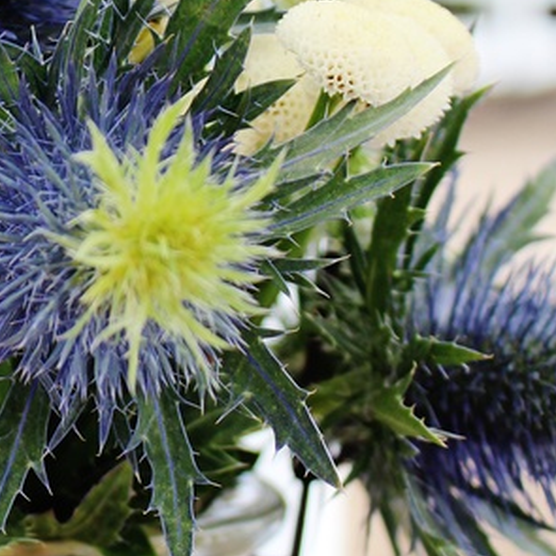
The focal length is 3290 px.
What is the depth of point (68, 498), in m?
0.44
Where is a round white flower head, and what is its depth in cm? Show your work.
Position in the image: (368, 59)
Edge pixels: (285, 12), (449, 102)
Size in pixels = sqrt((449 - 285)**2 + (102 - 12)**2) = 187 px
Physical size ~ 2.3 cm
Depth = focal length * physical size / size in pixels = 3290 * 2.3 / 187 = 40.5 cm
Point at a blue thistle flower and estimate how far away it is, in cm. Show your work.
Position in the image: (100, 247)
Edge pixels: (53, 413), (157, 78)
Size in pixels = sqrt((157 - 53)**2 + (413 - 78)**2) = 351 px
Physical size ~ 4.0 cm
Depth = focal length * physical size / size in pixels = 3290 * 4.0 / 351 = 37.5 cm
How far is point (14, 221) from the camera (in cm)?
37.4
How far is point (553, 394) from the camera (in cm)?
43.9
